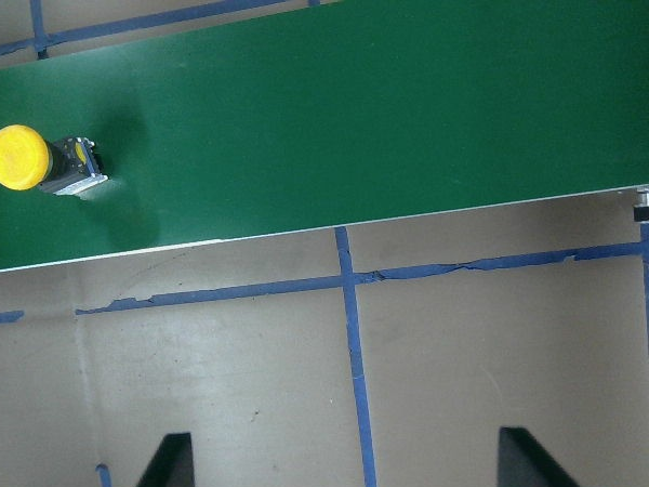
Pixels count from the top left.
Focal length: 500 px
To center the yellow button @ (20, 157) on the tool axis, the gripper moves 18.3 centimetres to the left and 10.3 centimetres up.
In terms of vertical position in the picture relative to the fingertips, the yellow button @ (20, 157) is further up.
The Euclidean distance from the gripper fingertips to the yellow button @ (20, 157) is 25.9 centimetres.
